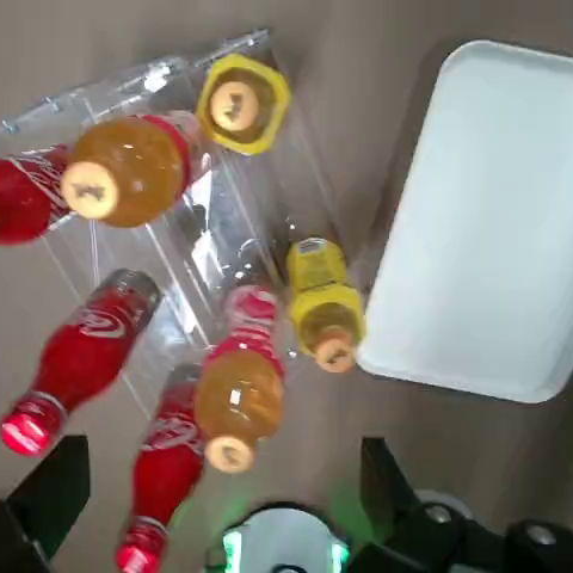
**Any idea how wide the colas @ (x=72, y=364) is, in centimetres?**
4.8 cm

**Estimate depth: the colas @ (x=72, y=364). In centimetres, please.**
28.3 cm

